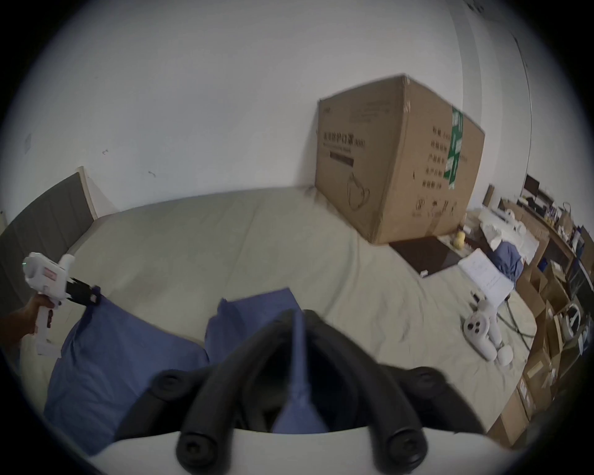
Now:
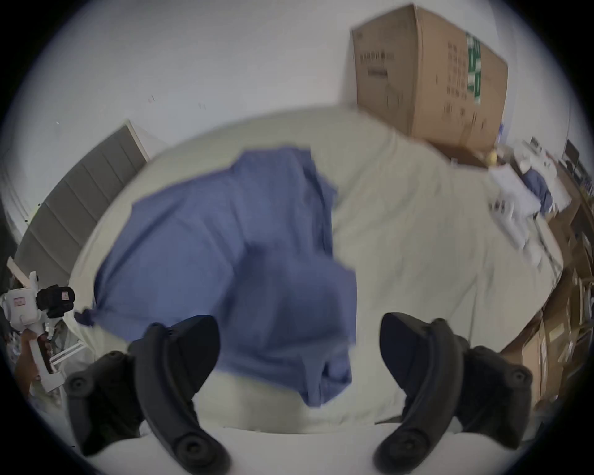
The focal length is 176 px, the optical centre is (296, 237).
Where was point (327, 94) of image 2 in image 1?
[284, 174]
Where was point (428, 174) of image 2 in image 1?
[396, 311]
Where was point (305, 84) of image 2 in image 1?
[261, 162]
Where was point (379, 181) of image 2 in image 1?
hidden
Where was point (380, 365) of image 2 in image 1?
out of view
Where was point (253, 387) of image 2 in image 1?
out of view
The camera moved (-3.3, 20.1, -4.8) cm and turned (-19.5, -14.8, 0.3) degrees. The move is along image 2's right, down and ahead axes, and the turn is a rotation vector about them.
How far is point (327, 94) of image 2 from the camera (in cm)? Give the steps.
Same point in image 1: (284, 174)
Lens distortion: too large to triangulate
Estimated depth: about 79.3 cm
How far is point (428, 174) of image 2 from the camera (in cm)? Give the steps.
Same point in image 1: (396, 311)
Lens distortion: too large to triangulate
Estimated depth: about 32.6 cm
